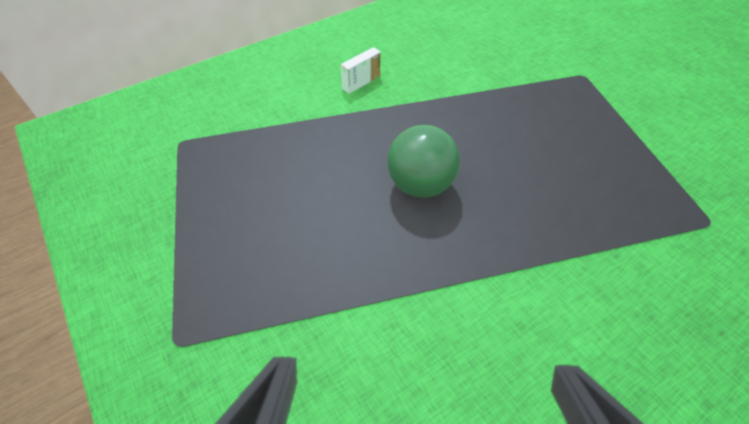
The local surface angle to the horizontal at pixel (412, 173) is 66°.
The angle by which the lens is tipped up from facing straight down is 37°.
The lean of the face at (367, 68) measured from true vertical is 0°.
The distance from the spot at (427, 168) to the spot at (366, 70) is 20.0 cm.
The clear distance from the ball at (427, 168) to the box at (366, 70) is 13.0 cm.
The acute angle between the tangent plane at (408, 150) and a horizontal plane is 37°.
